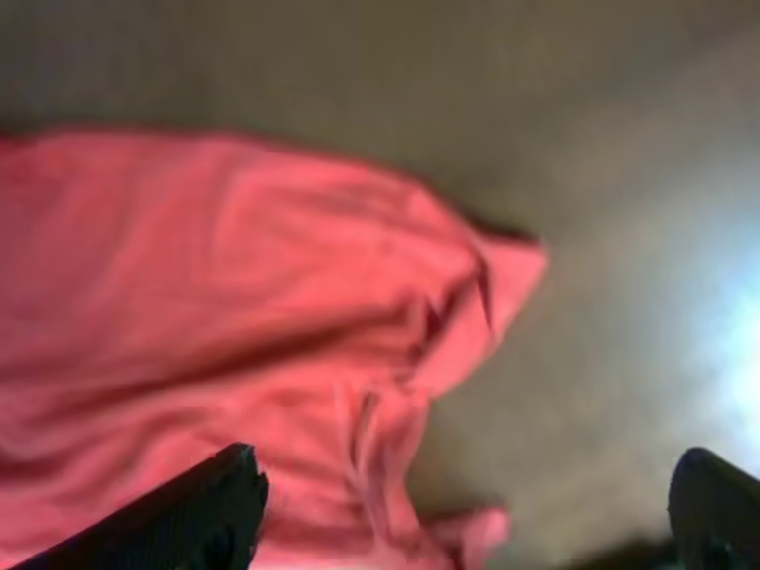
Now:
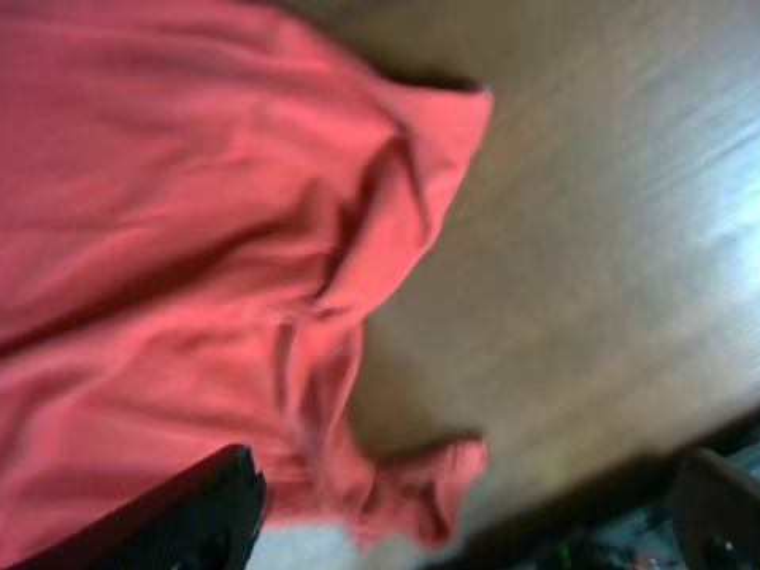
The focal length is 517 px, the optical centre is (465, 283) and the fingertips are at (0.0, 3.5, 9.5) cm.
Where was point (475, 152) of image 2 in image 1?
[532, 288]
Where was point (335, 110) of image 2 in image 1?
[438, 248]
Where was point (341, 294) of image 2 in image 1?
[421, 377]
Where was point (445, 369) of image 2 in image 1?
[486, 446]
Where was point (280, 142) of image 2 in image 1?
[397, 265]
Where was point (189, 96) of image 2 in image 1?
[337, 228]
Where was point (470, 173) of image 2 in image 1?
[526, 305]
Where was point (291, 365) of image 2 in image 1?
[368, 430]
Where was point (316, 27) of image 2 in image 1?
[437, 195]
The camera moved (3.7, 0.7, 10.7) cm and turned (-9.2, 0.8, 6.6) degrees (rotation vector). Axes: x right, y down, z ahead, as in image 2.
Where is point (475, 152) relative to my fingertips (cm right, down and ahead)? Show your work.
Match in image 1: (532, 288)
Lens distortion: small
Corrected for the turn = (532, 288) rotated by (9.2, -0.8, -6.6) degrees = (521, 197)
Disparity in x = 521 - 475 = 46 px
Pixels from centre = 521 - 465 = 56 px
Depth = (focal length · move right - pixels from centre · move ahead) / disparity = (517 · 3.7 - 56 · 10.7) / 46 = (1912.9 - 599.2) / 46 = 1313.7 / 46 = 28.6 cm
Right of the camera = (x - centre x) · depth / focal length = (475 - 465) · 28.6 / 517 = 0.6 cm
Down from the camera = (y - centre y) · depth / focal length = (152 - 283) · 28.6 / 517 = -7.2 cm
From the fingertips = (right, down, depth) - fingertips = (0.6, -7.2, 28.6) - (0.0, 3.5, 9.5) = (0.6, -10.7, 19.1) cm
Between the fingers? no
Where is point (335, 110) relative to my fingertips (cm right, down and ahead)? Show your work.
Match in image 1: (438, 248)
Lens distortion: small
Corrected for the turn = (438, 248) rotated by (9.2, -0.8, -6.6) degrees = (421, 167)
Disparity in x = 421 - 335 = 86 px
Pixels from centre = 421 - 465 = -44 px
Depth = (focal length · move right - pixels from centre · move ahead) / disparity = (517 · 3.7 - (-44) · 10.7) / 86 = (1912.9 - (-470.8)) / 86 = 2383.7 / 86 = 27.7 cm
Right of the camera = (x - centre x) · depth / focal length = (335 - 465) · 27.7 / 517 = -7.0 cm
Down from the camera = (y - centre y) · depth / focal length = (110 - 283) · 27.7 / 517 = -9.3 cm
From the fingertips = (right, down, depth) - fingertips = (-7.0, -9.3, 27.7) - (0.0, 3.5, 9.5) = (-7.0, -12.8, 18.2) cm
Between the fingers? no
